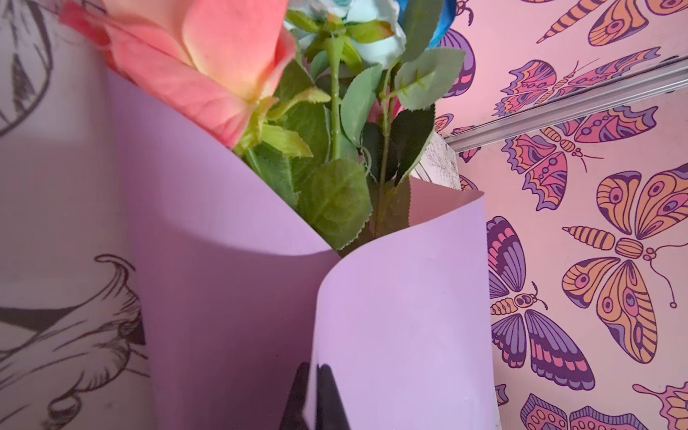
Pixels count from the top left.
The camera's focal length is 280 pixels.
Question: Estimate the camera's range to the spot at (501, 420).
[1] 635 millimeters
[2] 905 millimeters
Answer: 1

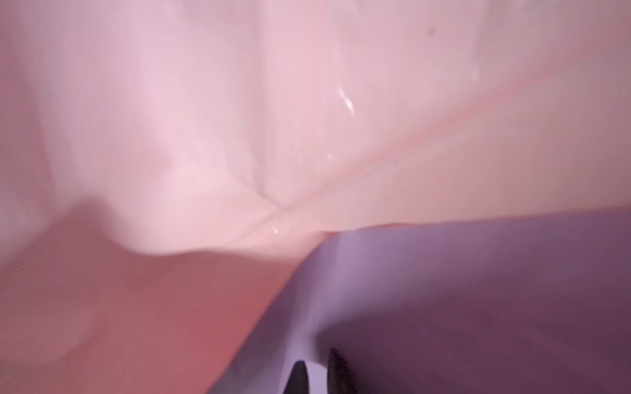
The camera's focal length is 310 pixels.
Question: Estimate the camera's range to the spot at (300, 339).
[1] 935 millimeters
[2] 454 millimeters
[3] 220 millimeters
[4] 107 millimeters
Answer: 4

